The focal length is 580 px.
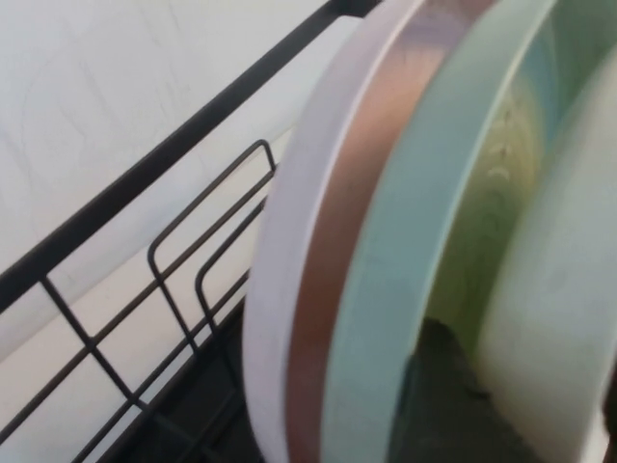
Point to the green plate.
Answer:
(386,289)

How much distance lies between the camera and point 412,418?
0.265ft

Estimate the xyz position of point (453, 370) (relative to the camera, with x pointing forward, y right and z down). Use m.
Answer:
(0.087, 0.021, 0.020)

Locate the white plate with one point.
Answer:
(549, 289)

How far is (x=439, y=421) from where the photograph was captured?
8.0 centimetres

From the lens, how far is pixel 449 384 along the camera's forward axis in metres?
0.084

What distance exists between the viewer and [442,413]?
0.084 metres

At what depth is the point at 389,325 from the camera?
9.1 centimetres

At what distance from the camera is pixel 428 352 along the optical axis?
0.302 feet

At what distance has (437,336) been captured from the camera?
0.096 metres

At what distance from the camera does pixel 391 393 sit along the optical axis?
9.0 cm

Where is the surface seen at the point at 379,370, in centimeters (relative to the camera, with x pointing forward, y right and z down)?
(9.2, 1.1, 2.1)
